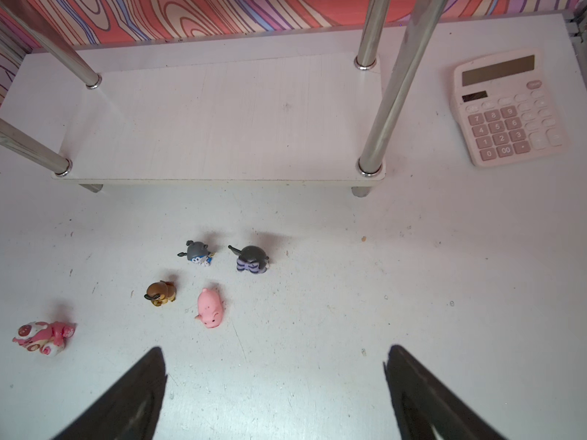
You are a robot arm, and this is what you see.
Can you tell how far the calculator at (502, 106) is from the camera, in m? 0.364m
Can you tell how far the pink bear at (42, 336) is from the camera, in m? 0.341m
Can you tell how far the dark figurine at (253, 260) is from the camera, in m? 0.318m
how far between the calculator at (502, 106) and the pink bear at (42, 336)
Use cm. 72.7cm
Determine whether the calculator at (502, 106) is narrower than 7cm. No
